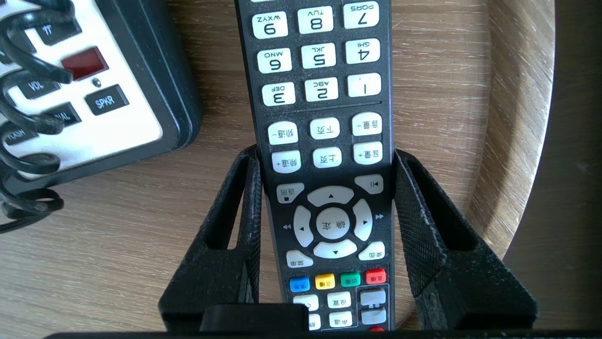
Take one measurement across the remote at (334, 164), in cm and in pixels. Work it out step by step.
Physical span ≈ 5.3 cm
Edges: (262, 166), (391, 163)
Apparent span = sqrt((391 - 262)^2 + (166 - 163)^2) = 129 px
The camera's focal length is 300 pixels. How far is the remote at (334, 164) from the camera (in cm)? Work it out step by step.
Depth = focal length * physical span / apparent span = 300 * 5.3 / 129 = 12.3 cm
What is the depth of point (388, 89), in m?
0.115
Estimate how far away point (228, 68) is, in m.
0.134
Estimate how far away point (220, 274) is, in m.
0.083
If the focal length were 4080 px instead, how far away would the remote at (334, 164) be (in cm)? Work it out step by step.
Depth = focal length * physical span / apparent span = 4080 * 5.3 / 129 = 167.6 cm
